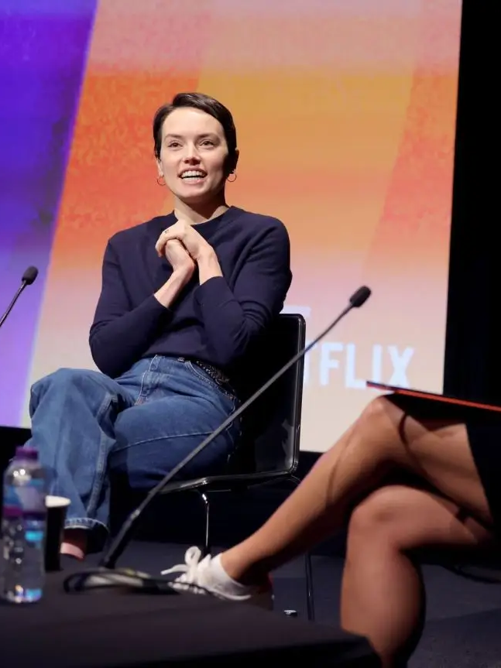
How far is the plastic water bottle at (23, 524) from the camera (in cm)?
364.2
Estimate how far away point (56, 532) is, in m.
3.721
